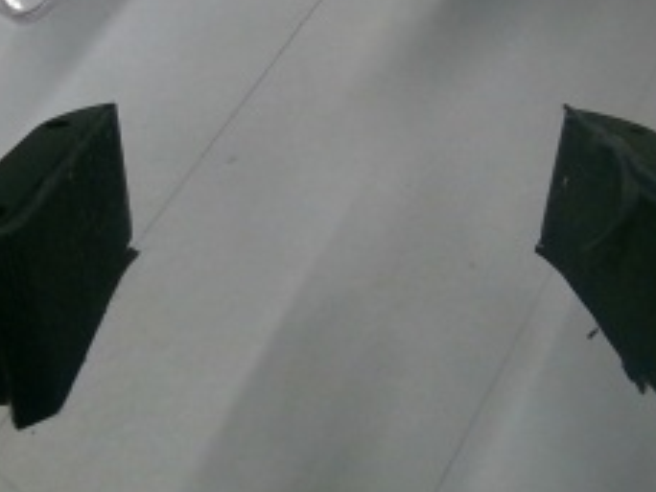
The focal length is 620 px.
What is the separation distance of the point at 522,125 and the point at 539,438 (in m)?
0.075

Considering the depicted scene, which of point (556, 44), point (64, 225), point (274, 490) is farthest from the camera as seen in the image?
point (556, 44)

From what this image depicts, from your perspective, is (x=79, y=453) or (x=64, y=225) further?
(x=79, y=453)

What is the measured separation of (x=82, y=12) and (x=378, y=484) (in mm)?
167

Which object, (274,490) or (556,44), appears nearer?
(274,490)

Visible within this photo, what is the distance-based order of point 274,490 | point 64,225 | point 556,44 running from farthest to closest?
point 556,44, point 274,490, point 64,225

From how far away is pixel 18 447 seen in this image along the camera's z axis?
14.5 cm

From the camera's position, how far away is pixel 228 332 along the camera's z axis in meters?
0.149

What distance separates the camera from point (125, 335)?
5.99 inches

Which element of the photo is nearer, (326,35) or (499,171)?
(499,171)

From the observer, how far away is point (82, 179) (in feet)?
0.288

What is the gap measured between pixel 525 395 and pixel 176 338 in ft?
0.261

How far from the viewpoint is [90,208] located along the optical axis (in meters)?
0.091

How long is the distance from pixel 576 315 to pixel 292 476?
7.1 centimetres

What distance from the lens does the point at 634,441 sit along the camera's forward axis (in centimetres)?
12.9

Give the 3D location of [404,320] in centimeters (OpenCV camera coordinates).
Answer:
(1.7, 1.7, 14.4)

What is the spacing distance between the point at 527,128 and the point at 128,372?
11.5 centimetres

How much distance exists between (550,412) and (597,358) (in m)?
0.015

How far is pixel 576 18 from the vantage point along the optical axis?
168 millimetres

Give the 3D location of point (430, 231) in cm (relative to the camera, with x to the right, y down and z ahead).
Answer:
(2.4, -0.4, 15.1)

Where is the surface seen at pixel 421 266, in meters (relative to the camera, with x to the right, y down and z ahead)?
(0.022, 0.004, 0.148)

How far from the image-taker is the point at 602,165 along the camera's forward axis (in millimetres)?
85

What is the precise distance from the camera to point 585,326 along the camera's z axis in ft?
0.454
